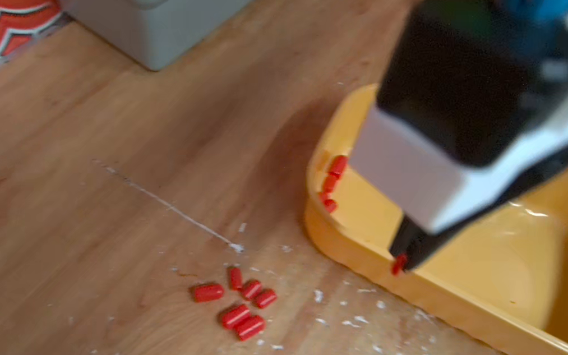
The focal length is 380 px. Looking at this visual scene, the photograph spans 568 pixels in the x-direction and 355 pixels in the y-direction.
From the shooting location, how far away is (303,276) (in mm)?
332

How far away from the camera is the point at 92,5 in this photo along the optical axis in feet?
1.280

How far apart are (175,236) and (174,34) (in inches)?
8.58

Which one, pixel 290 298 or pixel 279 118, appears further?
pixel 279 118

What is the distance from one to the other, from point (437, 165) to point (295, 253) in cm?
26.0

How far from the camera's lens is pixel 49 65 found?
1.344 ft

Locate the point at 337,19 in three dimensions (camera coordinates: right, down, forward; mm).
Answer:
(63, -194, 538)

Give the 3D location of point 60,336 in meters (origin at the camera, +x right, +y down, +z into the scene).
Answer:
(-0.175, 0.118, 0.260)

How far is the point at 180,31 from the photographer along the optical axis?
1.372ft

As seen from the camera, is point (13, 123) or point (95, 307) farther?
point (13, 123)

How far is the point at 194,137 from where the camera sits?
39.1 centimetres

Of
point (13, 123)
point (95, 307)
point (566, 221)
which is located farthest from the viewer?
point (566, 221)

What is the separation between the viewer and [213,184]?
365 mm

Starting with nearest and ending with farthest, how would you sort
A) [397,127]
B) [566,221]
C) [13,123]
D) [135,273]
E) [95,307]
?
[397,127], [95,307], [135,273], [13,123], [566,221]

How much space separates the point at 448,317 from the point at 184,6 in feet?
1.186

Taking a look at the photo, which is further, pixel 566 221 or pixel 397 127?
pixel 566 221

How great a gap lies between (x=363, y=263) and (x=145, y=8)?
0.293 meters

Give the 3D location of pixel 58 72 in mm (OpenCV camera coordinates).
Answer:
(-269, -120, 406)

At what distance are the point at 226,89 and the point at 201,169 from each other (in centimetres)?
10.9

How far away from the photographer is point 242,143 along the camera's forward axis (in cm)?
39.8

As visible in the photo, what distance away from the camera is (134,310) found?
284mm

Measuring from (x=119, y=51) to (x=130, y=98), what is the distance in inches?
3.09

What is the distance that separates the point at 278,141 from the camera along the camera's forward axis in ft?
1.339
